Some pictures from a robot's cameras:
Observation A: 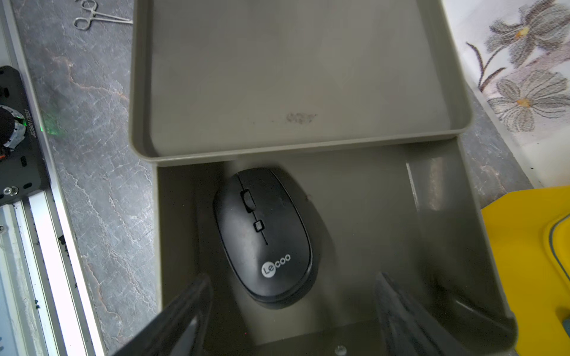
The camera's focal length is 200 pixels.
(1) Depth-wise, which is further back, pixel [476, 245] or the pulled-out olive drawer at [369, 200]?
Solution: pulled-out olive drawer at [369, 200]
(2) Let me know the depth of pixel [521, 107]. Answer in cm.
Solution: 36.8
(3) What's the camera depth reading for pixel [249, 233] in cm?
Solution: 13.7
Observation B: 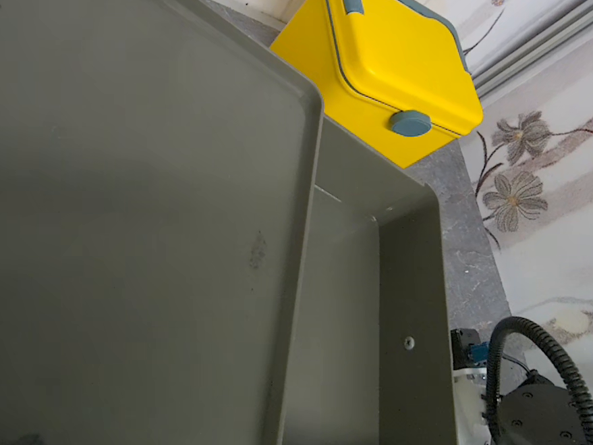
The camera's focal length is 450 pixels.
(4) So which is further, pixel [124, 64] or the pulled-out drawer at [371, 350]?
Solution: pulled-out drawer at [371, 350]
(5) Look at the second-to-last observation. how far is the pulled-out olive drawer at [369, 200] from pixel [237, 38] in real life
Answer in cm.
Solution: 15.3
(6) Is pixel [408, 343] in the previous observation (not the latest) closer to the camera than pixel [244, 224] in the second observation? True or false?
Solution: true
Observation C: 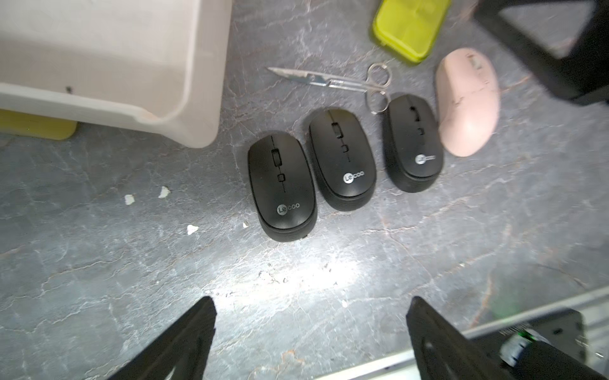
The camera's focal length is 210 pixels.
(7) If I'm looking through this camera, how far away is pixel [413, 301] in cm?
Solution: 9.0
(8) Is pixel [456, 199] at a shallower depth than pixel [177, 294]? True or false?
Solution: false
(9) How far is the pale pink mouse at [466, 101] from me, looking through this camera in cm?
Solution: 22.0
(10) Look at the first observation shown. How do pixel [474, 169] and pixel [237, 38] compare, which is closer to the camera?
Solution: pixel [237, 38]
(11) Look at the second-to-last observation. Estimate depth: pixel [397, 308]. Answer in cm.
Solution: 31.1
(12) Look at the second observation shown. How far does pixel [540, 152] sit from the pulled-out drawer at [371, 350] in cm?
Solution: 67.7
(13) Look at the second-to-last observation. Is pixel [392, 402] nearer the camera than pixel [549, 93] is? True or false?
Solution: true
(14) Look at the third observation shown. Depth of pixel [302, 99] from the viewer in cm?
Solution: 22.1
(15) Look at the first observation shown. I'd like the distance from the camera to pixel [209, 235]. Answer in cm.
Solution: 15.9
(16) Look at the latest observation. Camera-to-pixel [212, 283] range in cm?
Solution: 20.6
